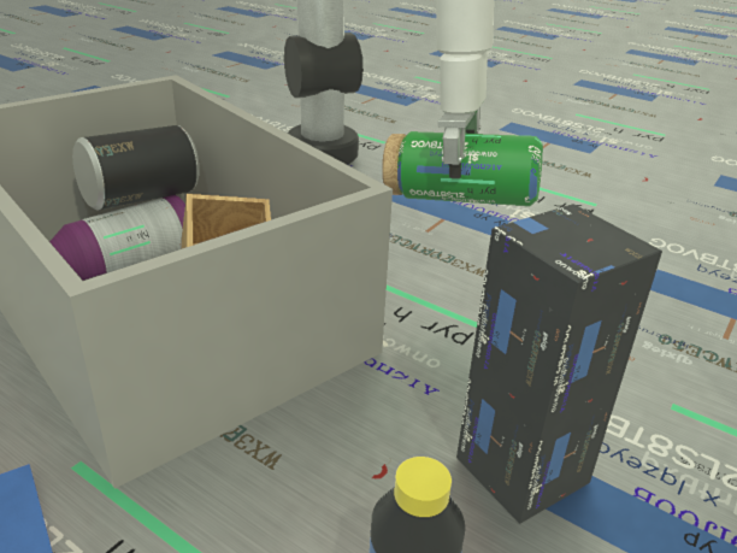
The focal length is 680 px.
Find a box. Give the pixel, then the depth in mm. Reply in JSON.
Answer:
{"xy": [550, 353], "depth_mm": 410}

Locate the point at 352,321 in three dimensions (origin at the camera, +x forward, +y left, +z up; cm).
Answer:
(59.3, 1.4, -3.9)

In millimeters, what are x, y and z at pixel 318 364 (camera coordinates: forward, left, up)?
(589, 43, -76)

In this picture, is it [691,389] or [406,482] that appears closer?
[406,482]

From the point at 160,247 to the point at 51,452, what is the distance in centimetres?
25.3

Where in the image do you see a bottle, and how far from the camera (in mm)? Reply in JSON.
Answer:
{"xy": [122, 236], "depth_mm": 687}

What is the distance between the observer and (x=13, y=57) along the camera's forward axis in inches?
56.03

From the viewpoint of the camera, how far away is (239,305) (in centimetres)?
49.8

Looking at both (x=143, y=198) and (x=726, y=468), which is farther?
(x=143, y=198)

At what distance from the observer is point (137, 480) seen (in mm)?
505

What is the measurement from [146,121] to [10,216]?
0.322 m

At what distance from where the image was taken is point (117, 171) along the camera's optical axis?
669 mm

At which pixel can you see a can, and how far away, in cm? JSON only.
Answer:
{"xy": [135, 165], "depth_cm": 68.0}

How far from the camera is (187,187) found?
28.85 inches

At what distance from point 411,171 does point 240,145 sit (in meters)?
0.188

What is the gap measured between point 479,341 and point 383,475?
135 millimetres

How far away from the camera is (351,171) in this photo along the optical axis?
57.8 cm

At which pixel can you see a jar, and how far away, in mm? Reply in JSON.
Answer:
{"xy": [481, 169], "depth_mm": 617}

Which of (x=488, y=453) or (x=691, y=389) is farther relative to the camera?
(x=691, y=389)

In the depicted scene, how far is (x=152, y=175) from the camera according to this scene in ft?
2.273

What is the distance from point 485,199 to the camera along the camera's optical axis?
0.635m
